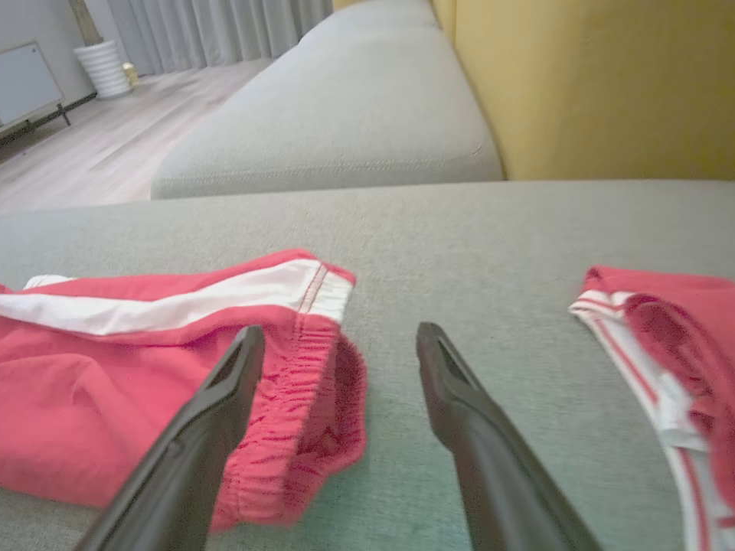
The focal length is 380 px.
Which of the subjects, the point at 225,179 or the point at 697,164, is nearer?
the point at 697,164

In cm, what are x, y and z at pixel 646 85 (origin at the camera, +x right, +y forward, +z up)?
(27.9, 40.6, 19.1)

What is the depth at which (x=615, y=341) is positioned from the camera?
201 millimetres

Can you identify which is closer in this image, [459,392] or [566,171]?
[459,392]

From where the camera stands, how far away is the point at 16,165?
1.862 metres

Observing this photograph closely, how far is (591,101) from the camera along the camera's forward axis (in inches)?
16.99

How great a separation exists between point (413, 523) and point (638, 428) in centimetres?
10.8

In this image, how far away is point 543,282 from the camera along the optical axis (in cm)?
24.5

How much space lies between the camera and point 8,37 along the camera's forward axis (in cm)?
223.6

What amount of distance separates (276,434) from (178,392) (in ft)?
0.213

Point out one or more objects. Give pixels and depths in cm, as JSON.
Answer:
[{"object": "gathered waistband", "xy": [316, 382], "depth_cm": 13.2}]

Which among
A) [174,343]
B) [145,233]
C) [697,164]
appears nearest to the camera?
[174,343]

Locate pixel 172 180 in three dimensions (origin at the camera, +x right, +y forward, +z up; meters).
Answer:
(-0.306, 0.578, 0.150)

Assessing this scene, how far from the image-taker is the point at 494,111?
0.662m

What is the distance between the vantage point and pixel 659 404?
0.561ft

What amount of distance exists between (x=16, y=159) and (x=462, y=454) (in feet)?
9.235

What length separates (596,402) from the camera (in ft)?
0.588

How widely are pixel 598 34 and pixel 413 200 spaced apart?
0.828 ft
